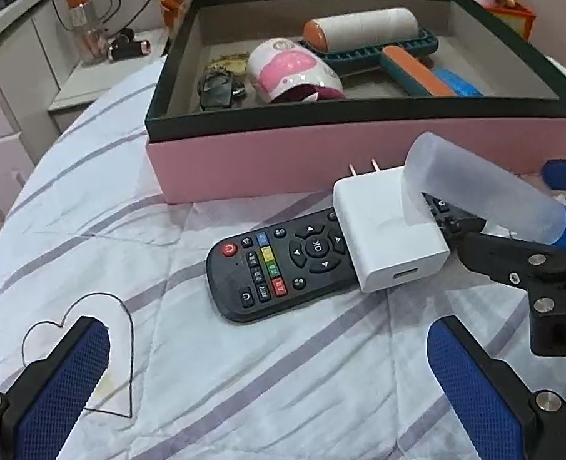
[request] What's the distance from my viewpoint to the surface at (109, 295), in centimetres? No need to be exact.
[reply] Depth: 18 centimetres.
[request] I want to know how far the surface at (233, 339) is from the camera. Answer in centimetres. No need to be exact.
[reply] 16 centimetres.
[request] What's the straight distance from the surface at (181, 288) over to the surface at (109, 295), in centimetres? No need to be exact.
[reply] Around 4 centimetres, point to point.
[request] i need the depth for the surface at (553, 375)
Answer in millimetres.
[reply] 139 millimetres from the camera.
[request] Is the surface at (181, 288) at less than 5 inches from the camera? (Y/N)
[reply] N
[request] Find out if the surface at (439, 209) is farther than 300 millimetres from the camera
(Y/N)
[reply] N
